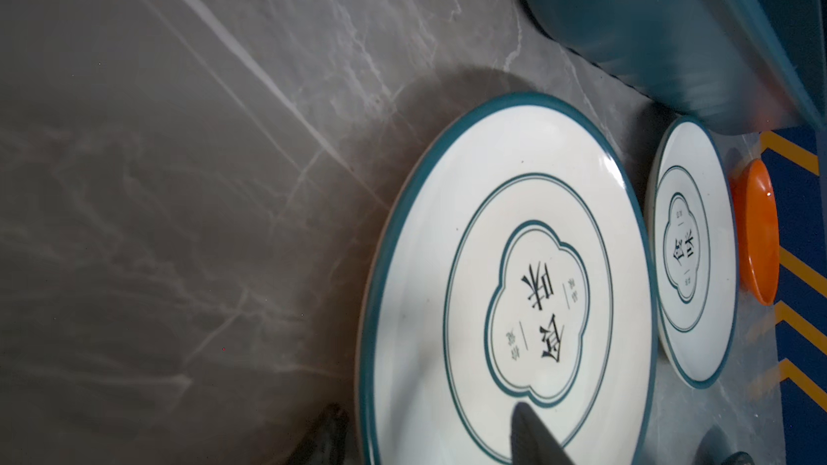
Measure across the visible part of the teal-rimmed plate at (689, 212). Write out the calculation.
Actual span ≈ 18.0 cm
Edge pixels: (678, 119), (708, 385)
Span in pixels = √((708 - 678)² + (385 - 119)²) = 268 px
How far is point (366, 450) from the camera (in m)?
0.085
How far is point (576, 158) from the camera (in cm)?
16.1
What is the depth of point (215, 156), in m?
0.084
